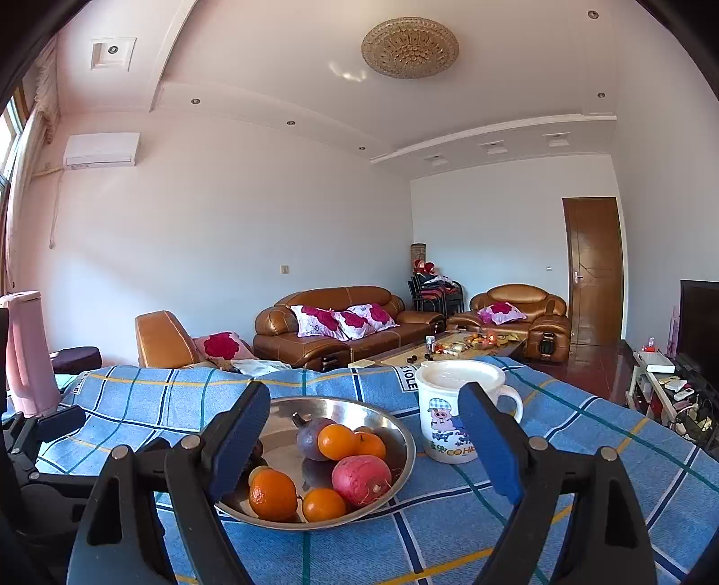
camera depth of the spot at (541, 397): 0.28m.
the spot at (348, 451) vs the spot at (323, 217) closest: The spot at (348, 451).
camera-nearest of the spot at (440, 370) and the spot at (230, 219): The spot at (440, 370).
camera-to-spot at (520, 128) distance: 2.47m.
